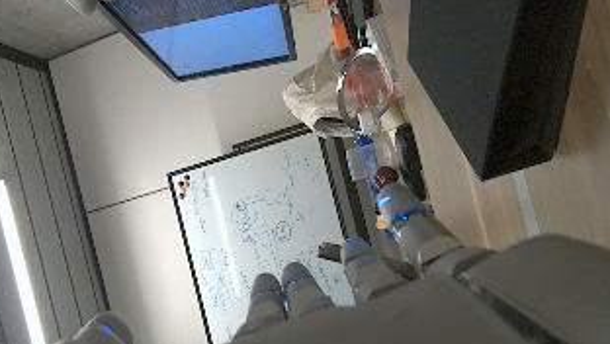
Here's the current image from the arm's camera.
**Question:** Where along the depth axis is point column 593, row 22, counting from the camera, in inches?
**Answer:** 8.1 in

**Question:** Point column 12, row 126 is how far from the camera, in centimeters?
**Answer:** 192.3 cm

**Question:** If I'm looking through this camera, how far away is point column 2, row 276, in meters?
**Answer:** 1.544 m

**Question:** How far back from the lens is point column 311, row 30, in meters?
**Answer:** 2.186 m

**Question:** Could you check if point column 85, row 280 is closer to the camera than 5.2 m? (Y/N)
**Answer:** Y

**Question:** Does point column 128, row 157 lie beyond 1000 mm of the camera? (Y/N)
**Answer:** Y

